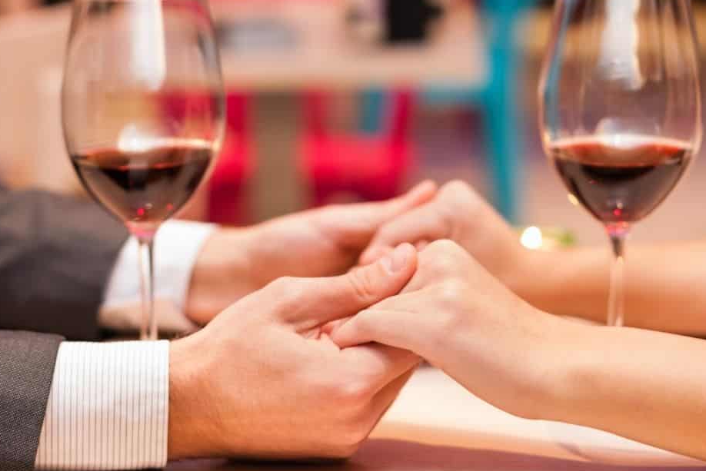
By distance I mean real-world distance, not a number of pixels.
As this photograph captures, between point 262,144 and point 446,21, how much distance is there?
697mm

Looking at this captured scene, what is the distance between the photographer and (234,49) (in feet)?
9.71

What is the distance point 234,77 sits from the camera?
2.86m

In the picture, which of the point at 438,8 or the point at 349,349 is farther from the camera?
the point at 438,8

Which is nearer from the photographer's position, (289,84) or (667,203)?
(289,84)

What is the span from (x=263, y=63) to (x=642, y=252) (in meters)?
1.82

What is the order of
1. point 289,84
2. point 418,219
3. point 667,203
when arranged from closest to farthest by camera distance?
point 418,219, point 289,84, point 667,203

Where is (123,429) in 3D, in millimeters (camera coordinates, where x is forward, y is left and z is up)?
(844, 143, -121)

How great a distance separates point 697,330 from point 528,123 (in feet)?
17.9

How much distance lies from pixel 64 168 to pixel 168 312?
1291mm

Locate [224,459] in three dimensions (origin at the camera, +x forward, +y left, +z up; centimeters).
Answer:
(89, 8, -15)

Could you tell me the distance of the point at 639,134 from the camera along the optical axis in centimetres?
90

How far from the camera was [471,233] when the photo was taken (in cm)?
113

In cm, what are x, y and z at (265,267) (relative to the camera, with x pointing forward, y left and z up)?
(119, 8, -3)

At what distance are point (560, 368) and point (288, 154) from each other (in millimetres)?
2959

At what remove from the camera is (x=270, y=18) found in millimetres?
3121

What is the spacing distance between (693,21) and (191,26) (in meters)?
0.34

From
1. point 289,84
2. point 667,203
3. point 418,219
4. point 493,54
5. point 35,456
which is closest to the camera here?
point 35,456

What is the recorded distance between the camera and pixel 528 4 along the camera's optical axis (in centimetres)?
420

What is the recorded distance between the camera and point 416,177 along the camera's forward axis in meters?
5.07

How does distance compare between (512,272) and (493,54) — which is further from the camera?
(493,54)

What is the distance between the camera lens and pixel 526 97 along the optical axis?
23.6 feet

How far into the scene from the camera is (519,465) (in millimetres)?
851
